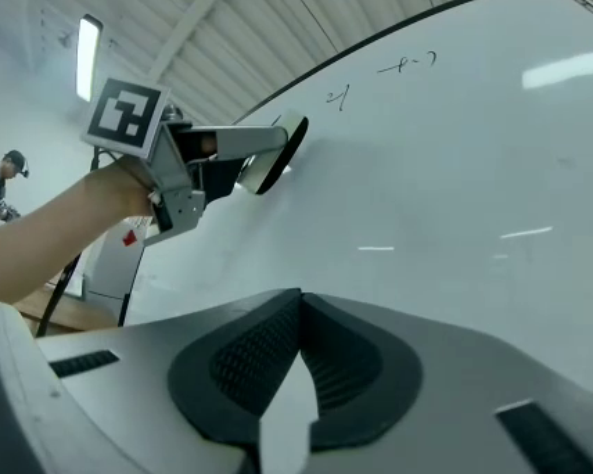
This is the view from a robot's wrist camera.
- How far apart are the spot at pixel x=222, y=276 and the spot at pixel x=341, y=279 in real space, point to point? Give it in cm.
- roughly 15.8cm
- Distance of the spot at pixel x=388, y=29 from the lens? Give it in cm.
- roughly 17.2cm
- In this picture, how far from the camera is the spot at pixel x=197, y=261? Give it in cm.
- roughly 30.6cm
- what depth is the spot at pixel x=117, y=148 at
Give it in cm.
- roughly 12.8cm
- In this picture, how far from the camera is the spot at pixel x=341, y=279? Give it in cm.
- roughly 14.9cm
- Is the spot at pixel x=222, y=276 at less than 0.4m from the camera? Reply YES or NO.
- YES
